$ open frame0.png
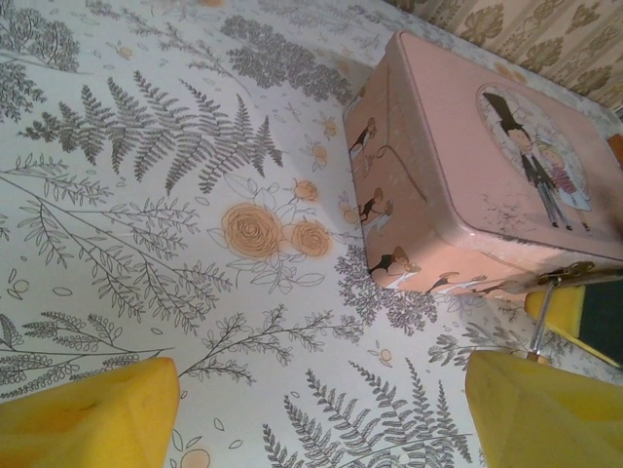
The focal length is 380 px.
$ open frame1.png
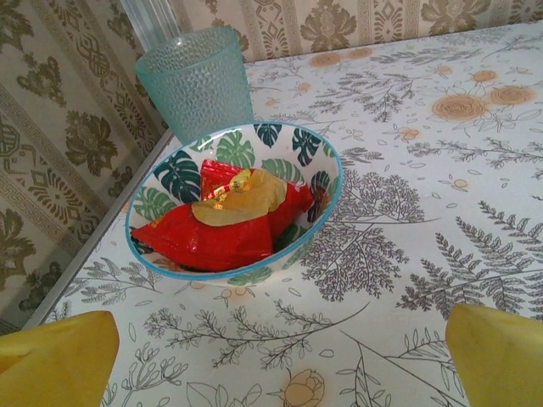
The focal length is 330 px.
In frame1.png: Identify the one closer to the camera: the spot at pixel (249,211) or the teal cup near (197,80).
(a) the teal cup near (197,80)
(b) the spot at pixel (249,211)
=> (b) the spot at pixel (249,211)
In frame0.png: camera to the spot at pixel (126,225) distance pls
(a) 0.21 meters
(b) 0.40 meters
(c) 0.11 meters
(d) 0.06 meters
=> (a) 0.21 meters
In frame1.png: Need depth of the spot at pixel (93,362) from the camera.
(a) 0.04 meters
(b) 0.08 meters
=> (b) 0.08 meters
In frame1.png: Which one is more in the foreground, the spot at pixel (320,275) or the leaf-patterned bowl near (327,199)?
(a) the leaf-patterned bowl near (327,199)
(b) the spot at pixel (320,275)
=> (a) the leaf-patterned bowl near (327,199)
